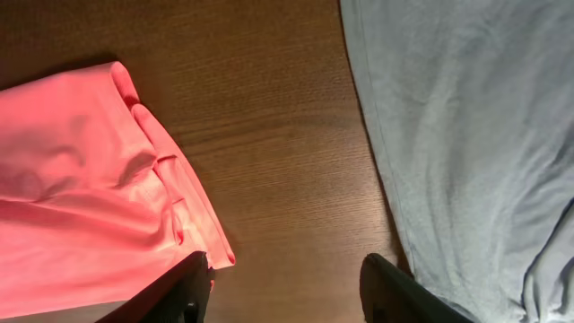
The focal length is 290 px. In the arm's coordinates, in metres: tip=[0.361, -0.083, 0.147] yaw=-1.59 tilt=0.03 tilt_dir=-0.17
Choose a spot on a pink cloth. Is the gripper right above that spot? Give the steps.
Pink cloth: pixel (108, 216)
Where the gripper would land: (284, 130)
Error right in the image ~ -0.146 m
Error up in the image ~ -0.067 m
Image right, in the arm's axes = (cos(yaw), sin(yaw)) = (cos(-1.59), sin(-1.59)) = (-0.019, -1.000)
Image up, in the arm's axes = (-sin(yaw), cos(yaw)) = (1.000, -0.019)
Move = error right * image right + error up * image up = -0.146 * (-0.019, -1.000) + (-0.067) * (1.000, -0.019) = (-0.064, 0.147) m
Goal = tip + move = (0.361, -0.083) + (-0.064, 0.147) = (0.297, 0.064) m
Distance to move = sqrt((-0.064)**2 + 0.147**2) = 0.160 m
Lined up (within 0.02 m)? 0.160 >= 0.02, so no
